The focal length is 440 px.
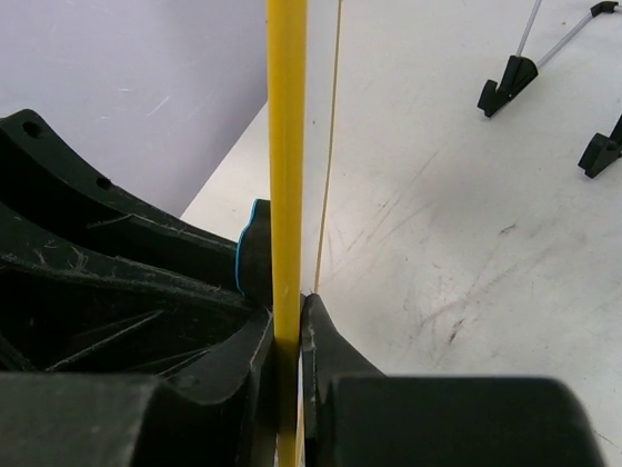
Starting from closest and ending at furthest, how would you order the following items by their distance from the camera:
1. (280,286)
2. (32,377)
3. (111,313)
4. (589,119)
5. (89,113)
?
(32,377) < (280,286) < (111,313) < (589,119) < (89,113)

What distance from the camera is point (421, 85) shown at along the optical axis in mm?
613

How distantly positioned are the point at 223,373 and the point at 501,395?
0.189 ft

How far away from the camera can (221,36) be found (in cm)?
85.3

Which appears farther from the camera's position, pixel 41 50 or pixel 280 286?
pixel 41 50

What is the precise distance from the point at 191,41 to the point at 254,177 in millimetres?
296

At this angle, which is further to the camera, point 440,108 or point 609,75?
point 440,108

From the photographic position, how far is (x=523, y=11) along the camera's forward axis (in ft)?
1.84

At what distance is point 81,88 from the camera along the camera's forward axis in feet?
2.48

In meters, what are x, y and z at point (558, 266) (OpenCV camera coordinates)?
(0.214, 0.028, 0.372)

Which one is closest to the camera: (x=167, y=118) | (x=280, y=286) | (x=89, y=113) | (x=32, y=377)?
(x=32, y=377)

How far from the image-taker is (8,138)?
0.16m

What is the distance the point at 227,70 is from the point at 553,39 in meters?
0.59

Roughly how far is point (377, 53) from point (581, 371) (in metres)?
0.58

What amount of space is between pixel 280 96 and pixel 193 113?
0.87m

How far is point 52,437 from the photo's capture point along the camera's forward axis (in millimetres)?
31

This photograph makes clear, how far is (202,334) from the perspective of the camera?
0.512ft

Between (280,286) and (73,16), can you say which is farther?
(73,16)

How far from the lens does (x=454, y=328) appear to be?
0.40 m

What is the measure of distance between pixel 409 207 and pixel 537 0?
0.945 feet

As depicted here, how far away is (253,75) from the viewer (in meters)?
0.92

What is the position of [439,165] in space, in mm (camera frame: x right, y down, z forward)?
(151, -80, 516)

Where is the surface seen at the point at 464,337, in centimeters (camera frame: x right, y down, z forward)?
(14.0, 9.4, 39.0)
